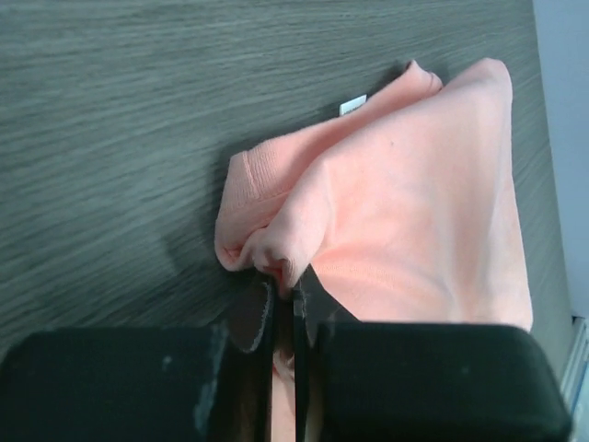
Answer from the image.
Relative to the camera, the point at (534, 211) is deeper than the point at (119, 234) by 291 mm.
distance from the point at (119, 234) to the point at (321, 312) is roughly 70 mm
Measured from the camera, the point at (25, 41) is 99 mm away.
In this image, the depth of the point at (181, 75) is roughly 129 mm.
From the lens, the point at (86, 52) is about 109 mm away.
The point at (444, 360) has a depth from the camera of 33 mm.
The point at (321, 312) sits 90 mm from the camera.
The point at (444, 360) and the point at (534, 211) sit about 454 mm from each other.
